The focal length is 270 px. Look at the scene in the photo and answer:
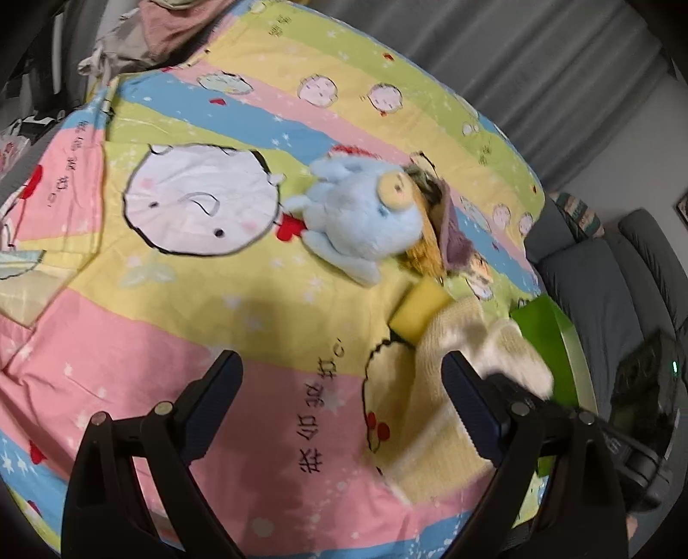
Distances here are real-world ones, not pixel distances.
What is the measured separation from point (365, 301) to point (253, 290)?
3.77 inches

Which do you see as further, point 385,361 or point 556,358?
point 556,358

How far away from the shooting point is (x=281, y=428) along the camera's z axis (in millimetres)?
135

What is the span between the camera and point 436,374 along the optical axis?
15.5 cm

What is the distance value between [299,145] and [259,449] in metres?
0.333

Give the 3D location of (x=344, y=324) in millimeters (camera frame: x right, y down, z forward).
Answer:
(0, 33, 203)

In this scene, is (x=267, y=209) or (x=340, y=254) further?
(x=267, y=209)

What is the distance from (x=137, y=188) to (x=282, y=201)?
13.9 cm

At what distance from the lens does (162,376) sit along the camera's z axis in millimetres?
115

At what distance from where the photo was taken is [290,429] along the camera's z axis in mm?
137

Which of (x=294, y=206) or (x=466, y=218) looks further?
(x=466, y=218)

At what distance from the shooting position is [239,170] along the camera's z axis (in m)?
0.227

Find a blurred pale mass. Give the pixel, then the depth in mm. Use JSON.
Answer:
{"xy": [486, 339], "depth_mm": 155}

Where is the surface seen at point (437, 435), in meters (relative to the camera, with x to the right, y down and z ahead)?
(0.052, 0.085, 0.123)

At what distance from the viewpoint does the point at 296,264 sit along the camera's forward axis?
0.699ft

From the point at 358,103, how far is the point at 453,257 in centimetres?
39.6

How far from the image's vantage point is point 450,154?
542 millimetres

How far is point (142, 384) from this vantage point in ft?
0.345
